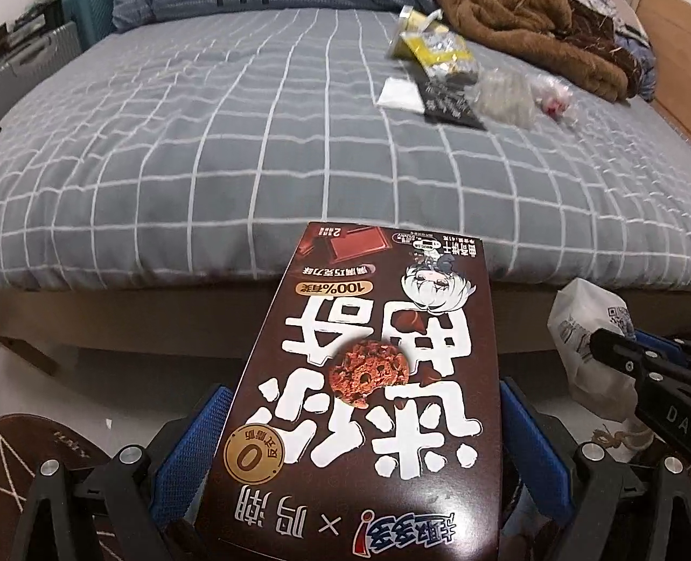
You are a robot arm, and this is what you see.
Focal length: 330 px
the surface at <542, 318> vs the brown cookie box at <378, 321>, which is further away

surface at <542, 318>

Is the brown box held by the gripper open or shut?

The brown box looks shut.

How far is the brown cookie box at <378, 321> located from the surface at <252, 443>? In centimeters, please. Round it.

6

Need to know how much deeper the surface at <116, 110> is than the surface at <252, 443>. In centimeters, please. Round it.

19

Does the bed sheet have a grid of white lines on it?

Yes, it does.

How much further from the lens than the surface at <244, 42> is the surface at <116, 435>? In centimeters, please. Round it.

11

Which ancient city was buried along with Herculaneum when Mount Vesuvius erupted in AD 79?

Pompeii

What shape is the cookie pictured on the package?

The cookie pictured on the package is roughly round.

